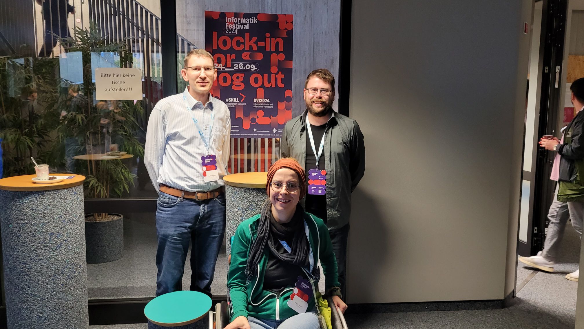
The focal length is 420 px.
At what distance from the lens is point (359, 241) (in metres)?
3.01

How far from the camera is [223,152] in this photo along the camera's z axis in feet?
8.20

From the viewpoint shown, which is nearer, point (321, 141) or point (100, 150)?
point (321, 141)

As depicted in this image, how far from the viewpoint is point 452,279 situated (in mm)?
3117

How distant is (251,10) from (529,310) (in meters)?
2.95

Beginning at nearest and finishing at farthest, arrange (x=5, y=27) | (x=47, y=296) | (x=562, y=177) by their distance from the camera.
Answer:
1. (x=47, y=296)
2. (x=5, y=27)
3. (x=562, y=177)

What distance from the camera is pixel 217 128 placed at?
7.95ft

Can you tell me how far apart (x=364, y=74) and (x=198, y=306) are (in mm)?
1812

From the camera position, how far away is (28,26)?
274 cm

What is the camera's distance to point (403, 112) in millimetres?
2939

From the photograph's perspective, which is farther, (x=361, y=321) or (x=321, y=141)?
(x=361, y=321)

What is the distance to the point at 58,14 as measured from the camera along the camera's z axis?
2.73 metres

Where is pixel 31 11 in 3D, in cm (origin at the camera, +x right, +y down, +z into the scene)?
(-168, -99, 273)

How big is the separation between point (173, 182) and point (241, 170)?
0.74 metres

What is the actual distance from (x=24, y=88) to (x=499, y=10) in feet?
10.7

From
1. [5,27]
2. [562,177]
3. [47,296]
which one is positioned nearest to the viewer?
[47,296]

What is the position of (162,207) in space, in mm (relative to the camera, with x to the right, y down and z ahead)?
(-733, 244, 2381)

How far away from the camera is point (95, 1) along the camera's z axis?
109 inches

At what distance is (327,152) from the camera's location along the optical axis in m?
2.45

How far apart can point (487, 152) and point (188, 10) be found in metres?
2.31

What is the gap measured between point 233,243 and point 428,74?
1917 millimetres

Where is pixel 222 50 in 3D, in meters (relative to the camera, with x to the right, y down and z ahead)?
(-0.47, -0.77, 2.85)

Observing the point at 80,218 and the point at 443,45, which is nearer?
the point at 80,218
